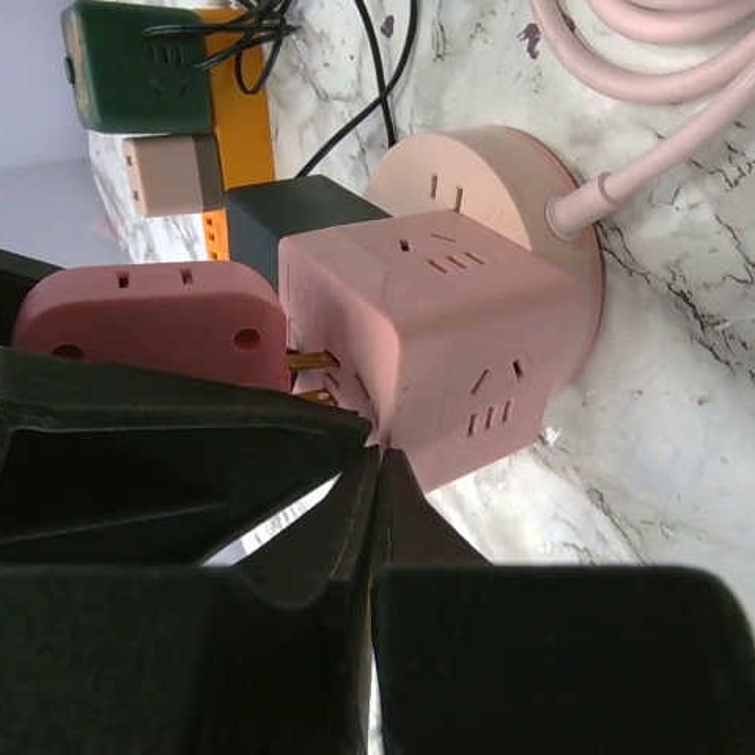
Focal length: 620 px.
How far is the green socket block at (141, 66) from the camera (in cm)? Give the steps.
Actual span ≈ 6.3 cm
Opposite edges: (66, 66), (194, 66)
Span in pixels = 194 - 66 = 128 px
Depth = focal length × actual span / span in pixels = 620 × 6.3 / 128 = 30.5 cm
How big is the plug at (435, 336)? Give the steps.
Actual span ≈ 7.6 cm
Opposite edges: (415, 215), (459, 476)
Span in pixels = √((459 - 415)² + (476 - 215)²) = 265 px
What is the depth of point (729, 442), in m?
0.171
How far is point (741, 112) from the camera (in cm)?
13.6
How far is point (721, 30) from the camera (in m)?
0.143
